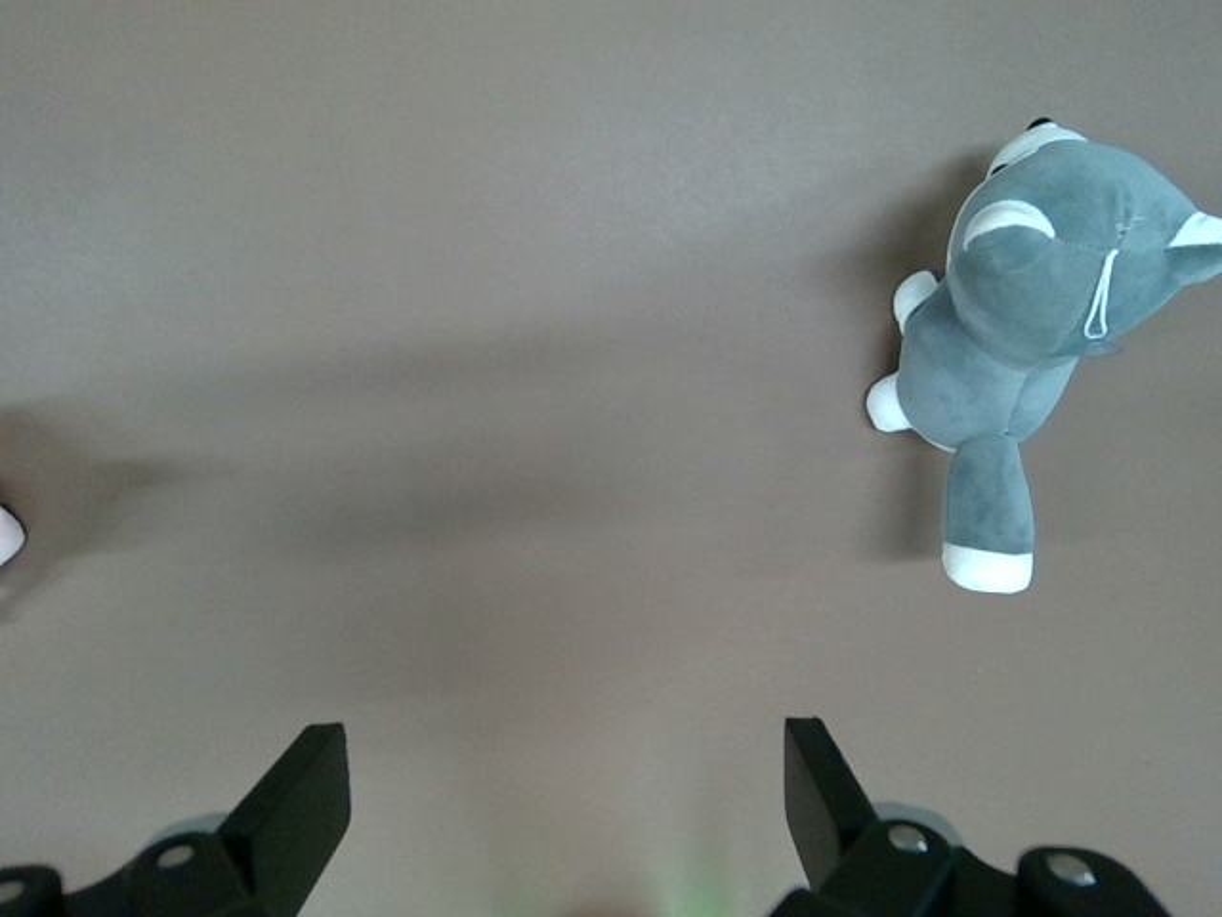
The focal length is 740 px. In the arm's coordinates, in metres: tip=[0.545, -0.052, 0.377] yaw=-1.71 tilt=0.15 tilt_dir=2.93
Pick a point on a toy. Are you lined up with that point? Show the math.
Toy: at (1075, 239)
Spot straight below the gripper: (599, 408)
Error right in the image ≈ 0.237 m
Error up in the image ≈ 0.109 m
Image right, in the arm's axes = (cos(yaw), sin(yaw)) = (cos(-1.71), sin(-1.71)) = (-0.139, -0.990)
Image up, in the arm's axes = (-sin(yaw), cos(yaw)) = (0.990, -0.139)
Move = error right × image right + error up × image up = 0.237 × (-0.139, -0.990) + 0.109 × (0.990, -0.139) = (0.075, -0.250) m
Goal = tip + move = (0.545, -0.052) + (0.075, -0.250) = (0.620, -0.302) m
Distance to move = √(0.075² + (-0.250)²) = 0.261 m
Lined up (within 0.02 m)? 0.261 ≥ 0.02, so no
